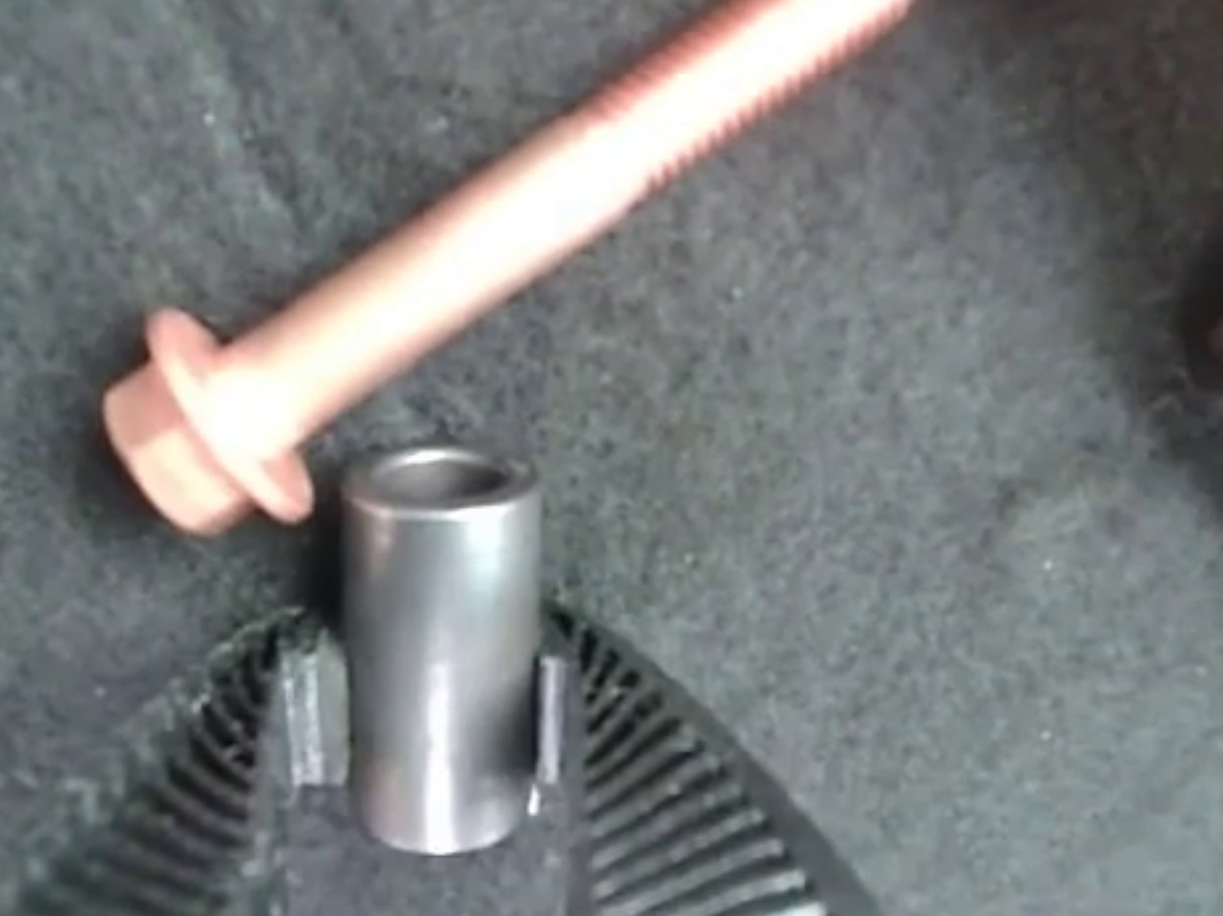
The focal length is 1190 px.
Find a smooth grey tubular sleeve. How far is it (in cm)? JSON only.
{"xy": [440, 520], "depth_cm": 11.3}
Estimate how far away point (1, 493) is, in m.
0.139
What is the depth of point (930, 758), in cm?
17.0
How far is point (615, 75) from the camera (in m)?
0.131
